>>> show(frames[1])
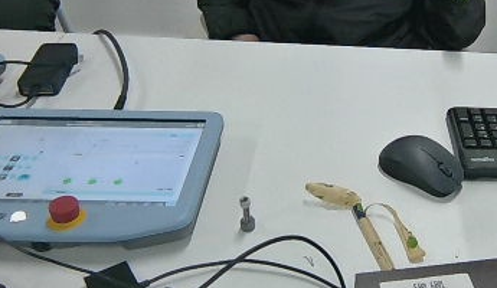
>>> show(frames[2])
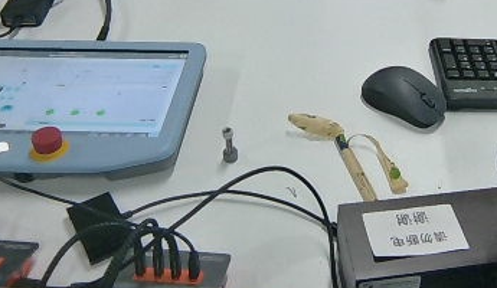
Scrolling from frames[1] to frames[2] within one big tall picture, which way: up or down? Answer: Down.
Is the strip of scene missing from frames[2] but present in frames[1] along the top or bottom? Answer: Top.
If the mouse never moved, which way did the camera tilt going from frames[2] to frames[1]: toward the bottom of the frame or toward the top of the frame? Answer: Toward the top of the frame.
